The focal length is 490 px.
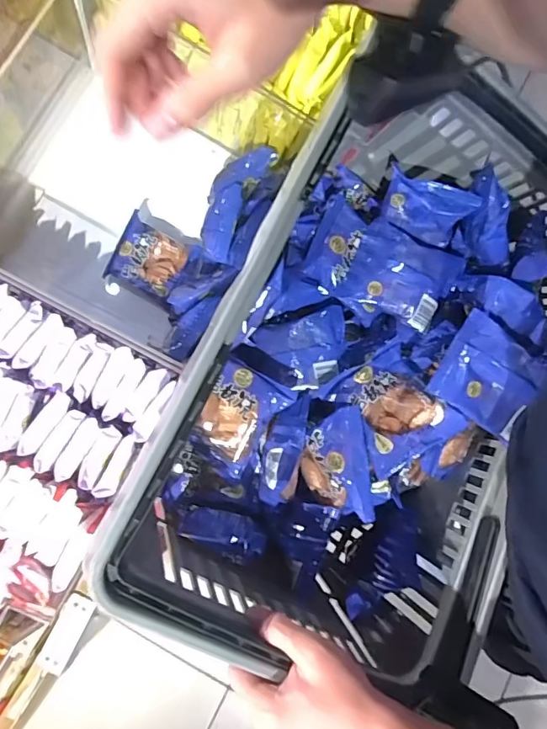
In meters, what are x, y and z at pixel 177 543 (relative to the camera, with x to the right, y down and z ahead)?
(-0.084, 0.155, 0.421)

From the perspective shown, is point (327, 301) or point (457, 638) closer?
point (457, 638)

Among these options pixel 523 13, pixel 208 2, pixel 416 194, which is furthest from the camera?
pixel 416 194

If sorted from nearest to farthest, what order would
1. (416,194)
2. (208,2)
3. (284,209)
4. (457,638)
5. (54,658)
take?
(208,2) → (284,209) → (457,638) → (416,194) → (54,658)

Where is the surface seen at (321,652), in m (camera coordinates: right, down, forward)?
(0.033, 0.198, 0.334)

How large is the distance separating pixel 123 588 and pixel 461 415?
299 millimetres

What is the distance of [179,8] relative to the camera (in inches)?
8.21

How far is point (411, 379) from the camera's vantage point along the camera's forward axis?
44.4 cm

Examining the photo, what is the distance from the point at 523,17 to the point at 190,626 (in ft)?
1.352

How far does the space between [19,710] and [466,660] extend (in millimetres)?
457

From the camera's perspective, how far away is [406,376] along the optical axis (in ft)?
1.459

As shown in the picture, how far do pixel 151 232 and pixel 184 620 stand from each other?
0.437 metres

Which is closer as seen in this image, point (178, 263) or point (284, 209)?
point (284, 209)

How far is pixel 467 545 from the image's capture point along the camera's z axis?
0.431 meters

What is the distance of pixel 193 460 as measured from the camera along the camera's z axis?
0.466 metres

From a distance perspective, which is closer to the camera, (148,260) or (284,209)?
(284,209)

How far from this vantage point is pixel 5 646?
457 mm

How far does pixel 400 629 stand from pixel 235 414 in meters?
0.257

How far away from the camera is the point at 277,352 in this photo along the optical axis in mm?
467

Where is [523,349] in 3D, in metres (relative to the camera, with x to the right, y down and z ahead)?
(0.221, -0.013, 0.428)

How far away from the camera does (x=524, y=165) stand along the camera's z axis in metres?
0.435

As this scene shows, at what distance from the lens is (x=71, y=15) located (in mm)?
549

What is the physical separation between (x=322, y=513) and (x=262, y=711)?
16.3 cm
